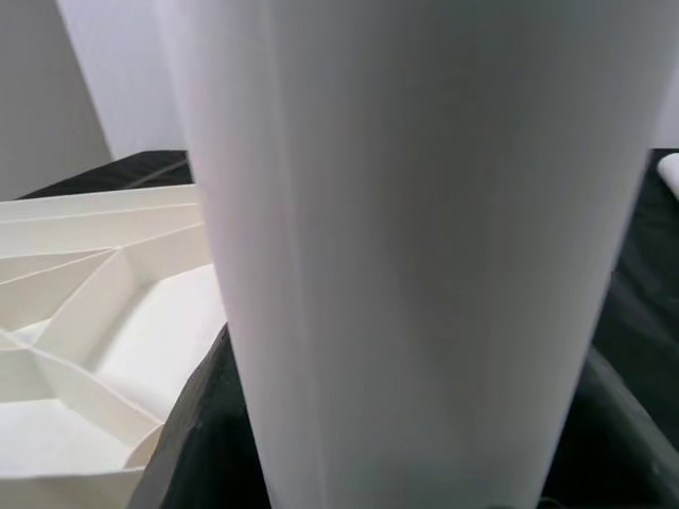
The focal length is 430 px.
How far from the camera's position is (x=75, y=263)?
256mm

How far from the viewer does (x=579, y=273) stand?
0.051 metres

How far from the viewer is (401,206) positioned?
45 mm

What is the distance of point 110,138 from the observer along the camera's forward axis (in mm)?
773

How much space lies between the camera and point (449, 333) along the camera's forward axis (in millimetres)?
52

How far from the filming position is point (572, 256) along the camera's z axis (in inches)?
1.95

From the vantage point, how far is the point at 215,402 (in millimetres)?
62

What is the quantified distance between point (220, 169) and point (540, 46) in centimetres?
3.4

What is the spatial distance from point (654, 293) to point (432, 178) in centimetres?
28.8

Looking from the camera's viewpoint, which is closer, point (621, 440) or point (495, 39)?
point (495, 39)

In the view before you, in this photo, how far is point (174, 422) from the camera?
6.2 cm

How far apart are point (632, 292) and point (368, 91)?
29.0 cm

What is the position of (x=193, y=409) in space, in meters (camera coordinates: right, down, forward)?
(-0.021, 0.023, 0.061)

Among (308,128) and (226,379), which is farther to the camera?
(226,379)

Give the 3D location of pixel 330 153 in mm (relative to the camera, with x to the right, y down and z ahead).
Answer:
(-1, -10, 43)

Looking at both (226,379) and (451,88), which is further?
(226,379)

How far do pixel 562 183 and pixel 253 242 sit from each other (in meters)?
0.035

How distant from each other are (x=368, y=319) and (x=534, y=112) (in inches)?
1.11

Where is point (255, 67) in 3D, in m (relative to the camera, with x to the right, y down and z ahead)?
(-0.008, -0.018, 0.041)

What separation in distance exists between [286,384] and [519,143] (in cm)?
4.0

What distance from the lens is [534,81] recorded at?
4.1cm
